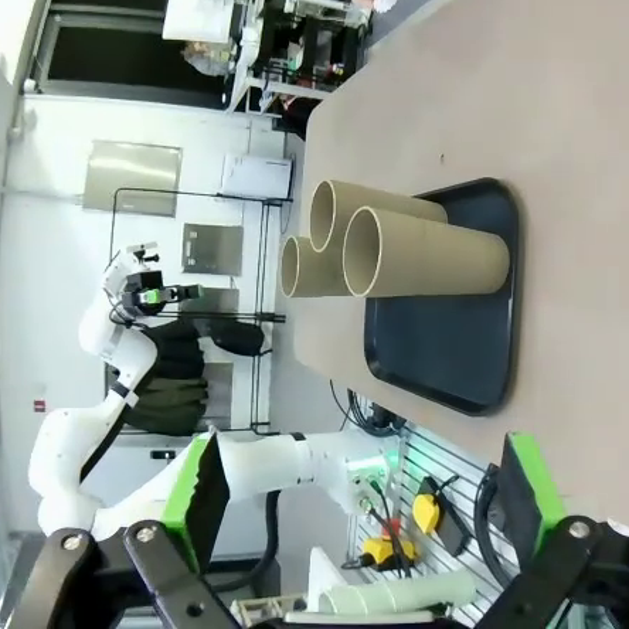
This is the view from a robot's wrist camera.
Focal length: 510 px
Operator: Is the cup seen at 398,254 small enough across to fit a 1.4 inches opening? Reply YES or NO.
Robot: NO
